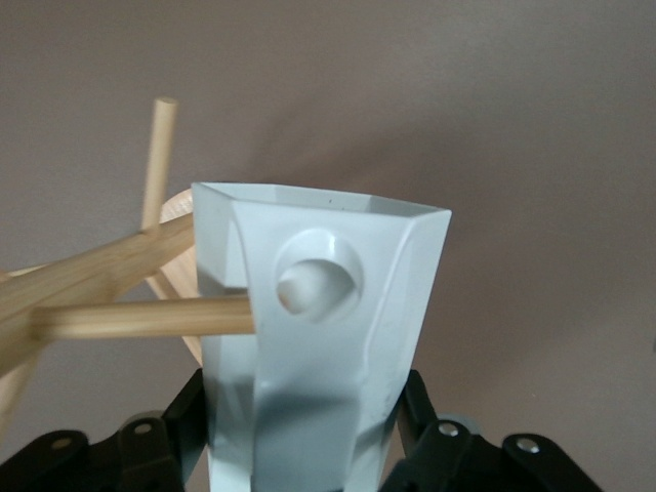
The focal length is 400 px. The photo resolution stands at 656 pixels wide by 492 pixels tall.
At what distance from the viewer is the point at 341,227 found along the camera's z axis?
10.2 centimetres

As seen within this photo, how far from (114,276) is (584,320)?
0.439m

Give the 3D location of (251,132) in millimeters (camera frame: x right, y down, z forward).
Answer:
(-70, -103, 347)

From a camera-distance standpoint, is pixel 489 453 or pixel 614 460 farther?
pixel 614 460

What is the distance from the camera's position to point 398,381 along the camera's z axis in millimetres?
127

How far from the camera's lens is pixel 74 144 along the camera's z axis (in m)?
0.334

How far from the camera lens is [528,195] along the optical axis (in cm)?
38.2

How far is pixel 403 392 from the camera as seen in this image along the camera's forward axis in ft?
0.456

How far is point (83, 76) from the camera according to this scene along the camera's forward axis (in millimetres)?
326

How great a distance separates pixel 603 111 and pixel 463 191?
15.3 centimetres

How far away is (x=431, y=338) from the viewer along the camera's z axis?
1.311ft

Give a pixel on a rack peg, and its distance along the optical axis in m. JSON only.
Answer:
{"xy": [155, 319], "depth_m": 0.106}

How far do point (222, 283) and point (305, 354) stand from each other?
30mm

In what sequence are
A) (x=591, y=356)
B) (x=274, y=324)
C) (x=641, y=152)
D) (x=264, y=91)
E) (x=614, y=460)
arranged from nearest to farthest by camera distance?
1. (x=274, y=324)
2. (x=264, y=91)
3. (x=641, y=152)
4. (x=591, y=356)
5. (x=614, y=460)

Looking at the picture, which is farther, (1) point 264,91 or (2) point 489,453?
(1) point 264,91

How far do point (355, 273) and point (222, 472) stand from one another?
0.084m

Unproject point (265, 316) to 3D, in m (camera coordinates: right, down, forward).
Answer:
(-0.017, 0.017, 0.105)

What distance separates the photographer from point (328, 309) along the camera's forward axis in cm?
10.9
